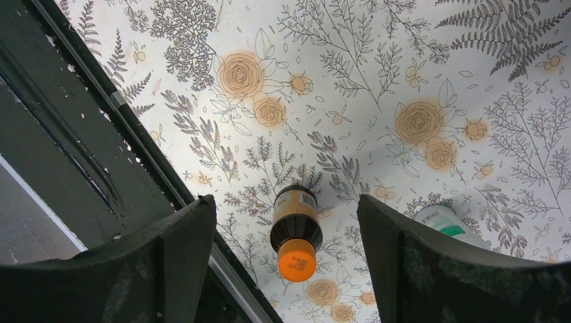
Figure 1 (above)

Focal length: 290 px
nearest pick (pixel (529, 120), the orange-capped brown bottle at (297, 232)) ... the orange-capped brown bottle at (297, 232)
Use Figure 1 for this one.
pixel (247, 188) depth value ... 11.8 in
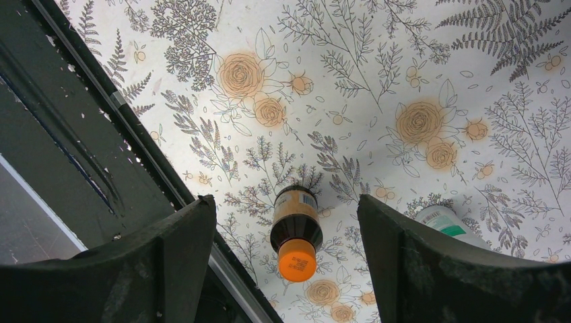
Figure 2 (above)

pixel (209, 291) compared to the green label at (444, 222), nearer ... the green label at (444, 222)
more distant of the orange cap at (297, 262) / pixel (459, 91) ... pixel (459, 91)
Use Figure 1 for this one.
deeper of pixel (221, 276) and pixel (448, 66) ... pixel (221, 276)
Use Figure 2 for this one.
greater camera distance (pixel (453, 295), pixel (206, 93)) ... pixel (206, 93)
